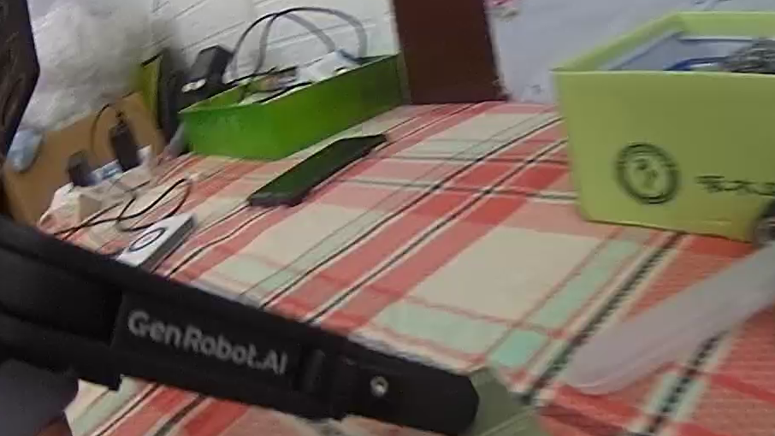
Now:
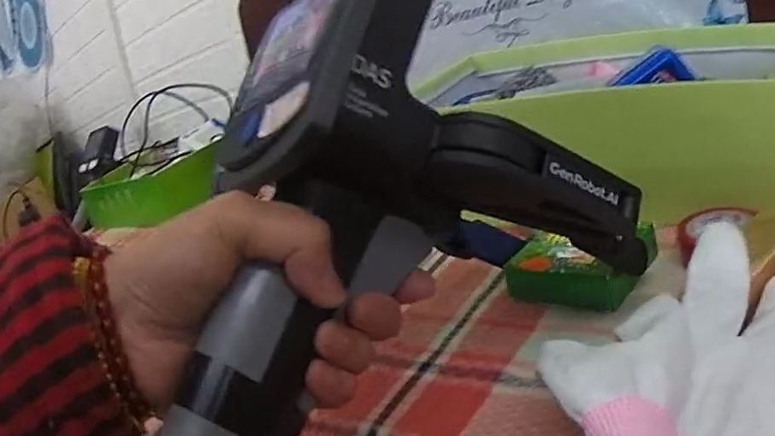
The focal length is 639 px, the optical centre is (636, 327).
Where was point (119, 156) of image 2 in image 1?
[228, 79]
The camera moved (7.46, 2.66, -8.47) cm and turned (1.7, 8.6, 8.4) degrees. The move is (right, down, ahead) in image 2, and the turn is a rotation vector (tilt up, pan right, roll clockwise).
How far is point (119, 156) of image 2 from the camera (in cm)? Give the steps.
Match in image 1: (228, 79)
Lens distortion: too large to triangulate
Depth by eye ≈ 77.7 cm
